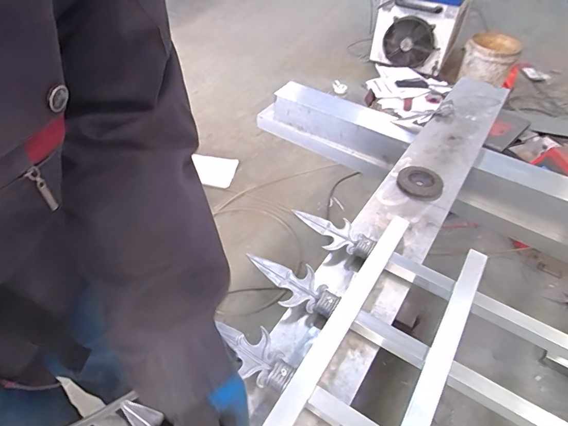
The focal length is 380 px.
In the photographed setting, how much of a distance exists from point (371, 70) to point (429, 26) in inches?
15.97

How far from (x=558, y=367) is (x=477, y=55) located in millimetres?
1356

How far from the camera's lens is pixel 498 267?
147.3 centimetres

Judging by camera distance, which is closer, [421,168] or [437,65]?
[421,168]

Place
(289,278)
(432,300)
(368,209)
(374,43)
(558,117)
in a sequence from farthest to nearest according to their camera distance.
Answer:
(374,43), (558,117), (432,300), (368,209), (289,278)

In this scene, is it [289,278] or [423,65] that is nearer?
[289,278]

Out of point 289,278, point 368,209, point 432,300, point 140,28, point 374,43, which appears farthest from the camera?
point 374,43

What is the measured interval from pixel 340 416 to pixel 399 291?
0.241 m

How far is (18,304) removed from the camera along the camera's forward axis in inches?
14.30

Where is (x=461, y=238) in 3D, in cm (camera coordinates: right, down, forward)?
(70.2, 10.1, 151.6)

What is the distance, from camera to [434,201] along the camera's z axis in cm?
77.2

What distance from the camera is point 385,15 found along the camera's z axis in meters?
2.065

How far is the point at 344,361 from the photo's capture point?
0.556 m

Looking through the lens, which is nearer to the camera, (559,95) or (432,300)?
(432,300)

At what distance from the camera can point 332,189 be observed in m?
1.685

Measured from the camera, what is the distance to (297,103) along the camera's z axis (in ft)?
3.640

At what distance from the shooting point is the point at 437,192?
79.0 centimetres

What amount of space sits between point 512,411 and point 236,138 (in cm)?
172.8

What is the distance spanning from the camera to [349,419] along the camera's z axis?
18.69 inches

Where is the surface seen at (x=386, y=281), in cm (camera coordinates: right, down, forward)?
(17.5, 11.6, 65.3)

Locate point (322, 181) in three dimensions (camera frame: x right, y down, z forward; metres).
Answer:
(0.173, -0.142, 1.713)

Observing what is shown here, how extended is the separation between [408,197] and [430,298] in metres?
0.680

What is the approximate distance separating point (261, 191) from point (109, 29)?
1.463 m
